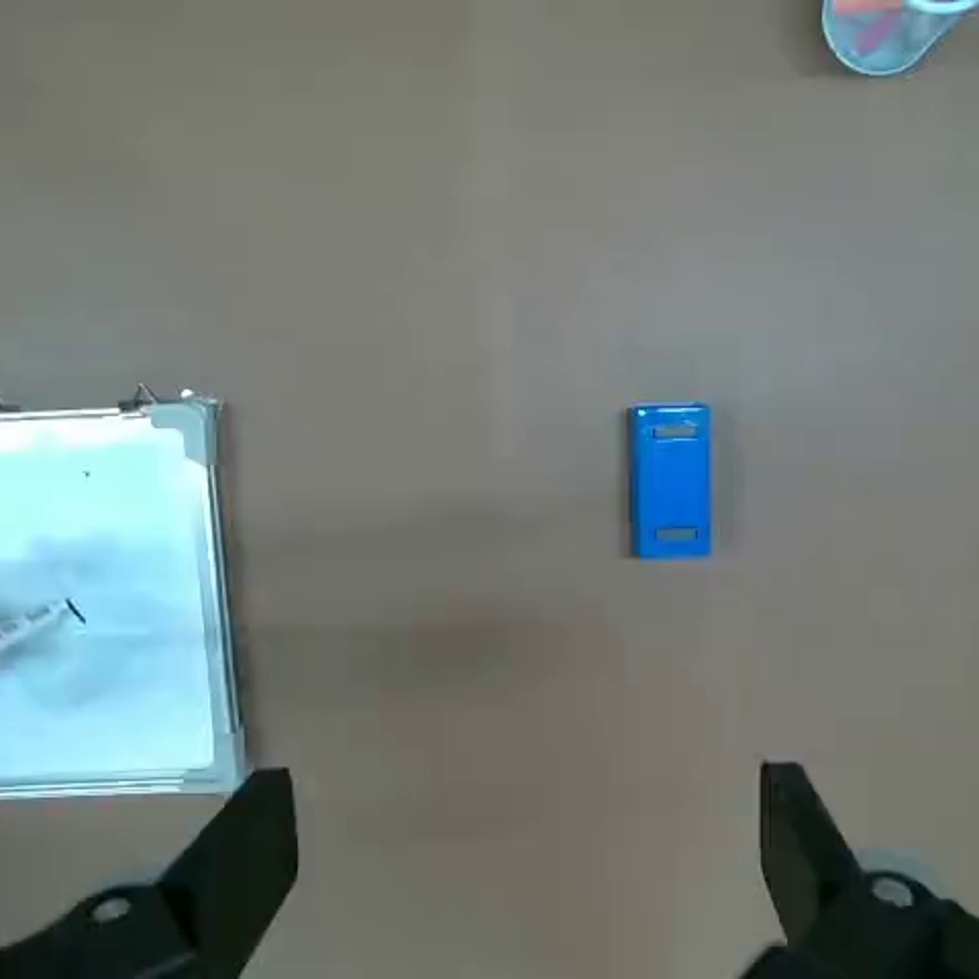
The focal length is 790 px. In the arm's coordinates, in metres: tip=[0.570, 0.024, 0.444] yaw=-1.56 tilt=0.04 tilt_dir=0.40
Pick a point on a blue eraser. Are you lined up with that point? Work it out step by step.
Blue eraser: pixel (667, 433)
Spot straight below the gripper: (577, 519)
Error right in the image ≈ 0.065 m
Error up in the image ≈ 0.063 m
Image right, in the arm's axes = (cos(yaw), sin(yaw)) = (cos(-1.56), sin(-1.56)) = (0.011, -1.000)
Image up, in the arm's axes = (-sin(yaw), cos(yaw)) = (1.000, 0.011)
Move = error right × image right + error up × image up = 0.065 × (0.011, -1.000) + 0.063 × (1.000, 0.011) = (0.064, -0.064) m
New position = tip + move = (0.570, 0.024) + (0.064, -0.064) = (0.634, -0.040) m
Length of the move = √(0.064² + (-0.064)²) = 0.091 m
Lined up (within 0.02 m)? 0.091 ≥ 0.02, so no
